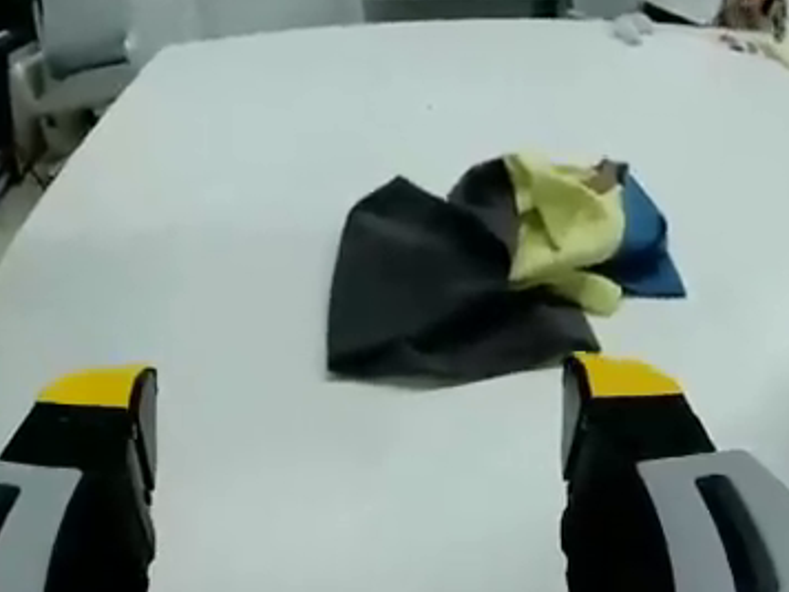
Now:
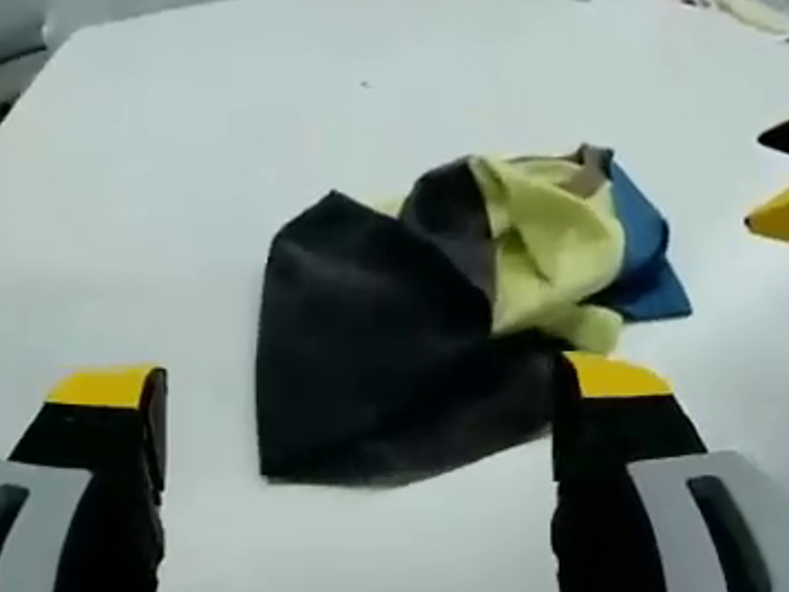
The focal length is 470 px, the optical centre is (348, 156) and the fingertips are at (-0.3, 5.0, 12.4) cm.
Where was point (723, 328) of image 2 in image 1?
[713, 311]
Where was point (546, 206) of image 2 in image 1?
[561, 192]
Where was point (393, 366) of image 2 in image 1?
[436, 297]
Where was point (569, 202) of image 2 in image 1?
[580, 191]
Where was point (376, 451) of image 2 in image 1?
[418, 361]
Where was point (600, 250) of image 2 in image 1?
[601, 229]
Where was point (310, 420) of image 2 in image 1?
[368, 334]
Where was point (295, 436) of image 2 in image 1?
[356, 344]
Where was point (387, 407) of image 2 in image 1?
[428, 328]
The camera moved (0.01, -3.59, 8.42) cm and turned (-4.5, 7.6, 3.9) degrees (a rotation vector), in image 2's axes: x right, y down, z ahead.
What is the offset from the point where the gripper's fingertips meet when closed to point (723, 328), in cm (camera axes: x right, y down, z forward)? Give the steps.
Same point in image 1: (713, 311)
Lens distortion: too large to triangulate
Estimated depth ≈ 21.4 cm
Right of the camera ≈ 24.1 cm
Down from the camera ≈ 11.0 cm
From the fingertips = (right, down, depth) - fingertips = (24.1, 11.0, 21.4) - (-0.3, 5.0, 12.4) = (24.4, 6.0, 9.0) cm
Between the fingers? no
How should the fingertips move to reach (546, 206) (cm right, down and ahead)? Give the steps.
Same point in image 1: (561, 192)
Lens distortion: large, but it mostly cancels out here
Corrected for the turn = (561, 192) rotated by (4.5, -7.6, -3.9) degrees = (490, 142)
Parallax in y = 142 - 206 = -64 px
Pixels from centre = 142 - 156 = -14 px
Depth = (focal length · move down - pixels from centre · move ahead) / parallax = (470 · (-3.59) - (-14) · 8.42) / (-64) = (-1687.3 - (-117.88)) / (-64) = -1569.42 / (-64) = 24.5 cm
Right of the camera ≈ 11.1 cm
Down from the camera ≈ 2.8 cm
From the fingertips = (right, down, depth) - fingertips = (11.1, 2.8, 24.5) - (-0.3, 5.0, 12.4) = (11.4, -2.2, 12.1) cm
Between the fingers? no
